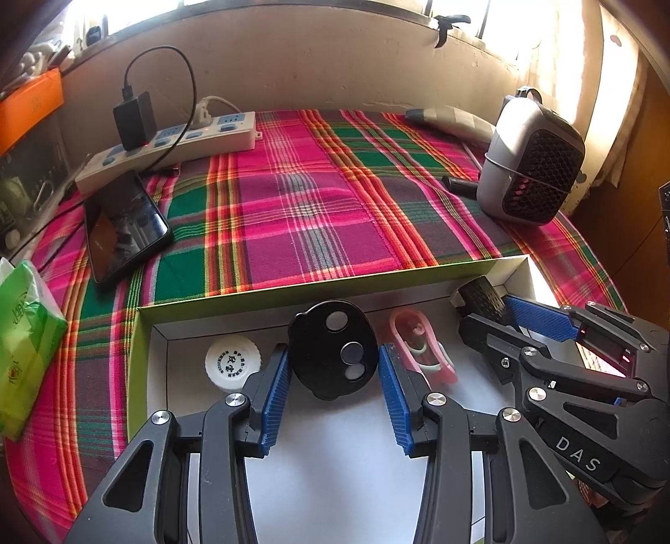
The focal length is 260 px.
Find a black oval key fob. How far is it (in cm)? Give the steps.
Location: (332, 347)
Endpoints: (311, 307), (354, 392)
Size in the image = sqrt((354 - 311)**2 + (392 - 307)**2) = 95 px
Actual size ~ 4.4 cm
Depth = focal length * actual size / size in the image = 260 * 4.4 / 95 = 12.0 cm
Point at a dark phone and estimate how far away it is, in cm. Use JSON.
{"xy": [124, 223], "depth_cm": 16.0}
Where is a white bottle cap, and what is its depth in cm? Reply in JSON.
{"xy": [233, 362], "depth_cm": 10.5}
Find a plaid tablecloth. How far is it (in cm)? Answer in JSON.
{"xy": [318, 218], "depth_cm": 19.1}
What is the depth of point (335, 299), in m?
0.117
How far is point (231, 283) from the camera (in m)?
0.150
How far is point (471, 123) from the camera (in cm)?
30.9
